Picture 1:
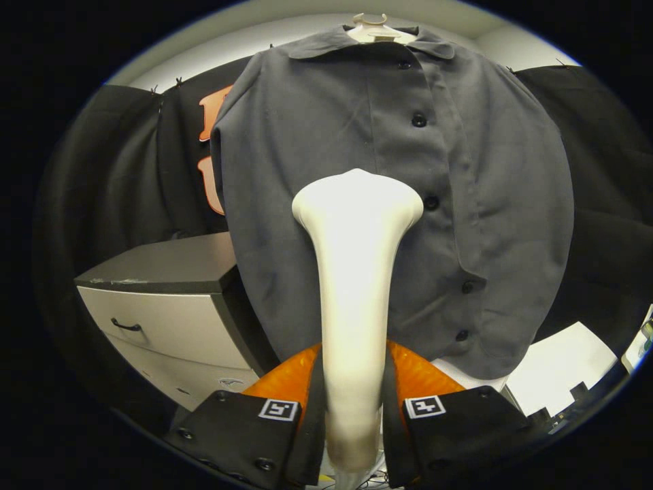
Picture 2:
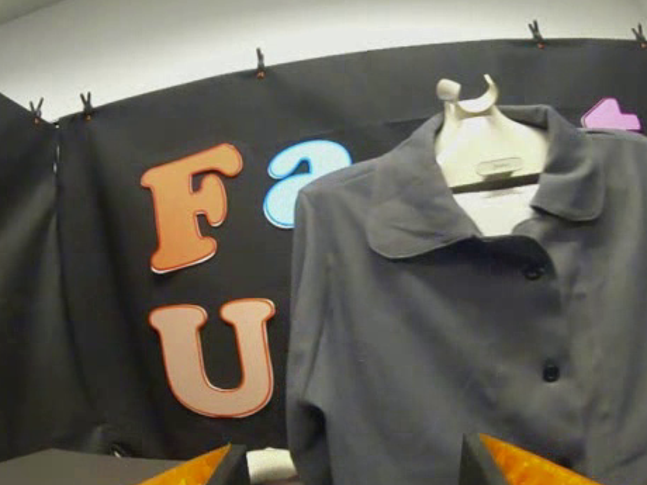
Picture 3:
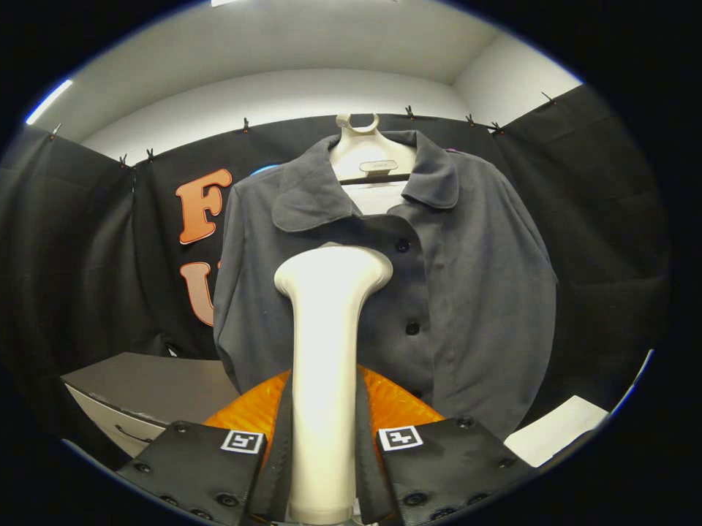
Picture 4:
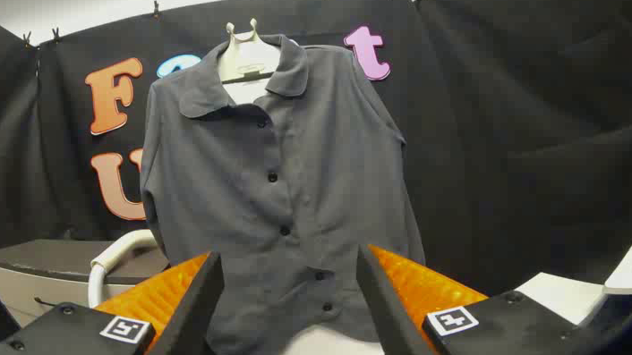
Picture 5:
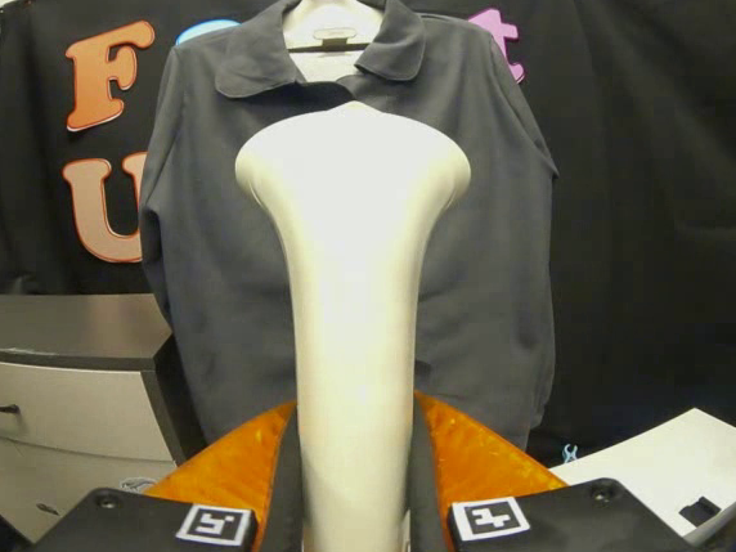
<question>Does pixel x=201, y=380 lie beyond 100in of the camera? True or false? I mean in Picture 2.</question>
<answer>False.</answer>
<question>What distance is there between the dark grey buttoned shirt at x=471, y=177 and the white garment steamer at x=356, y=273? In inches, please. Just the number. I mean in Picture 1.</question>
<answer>8.0</answer>
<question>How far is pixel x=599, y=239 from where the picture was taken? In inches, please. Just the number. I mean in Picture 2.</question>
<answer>16.4</answer>
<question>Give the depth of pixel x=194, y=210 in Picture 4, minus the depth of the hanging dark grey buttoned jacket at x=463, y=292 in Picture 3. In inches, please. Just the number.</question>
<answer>8.3</answer>
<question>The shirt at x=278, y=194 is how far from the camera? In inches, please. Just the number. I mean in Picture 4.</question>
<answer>20.0</answer>
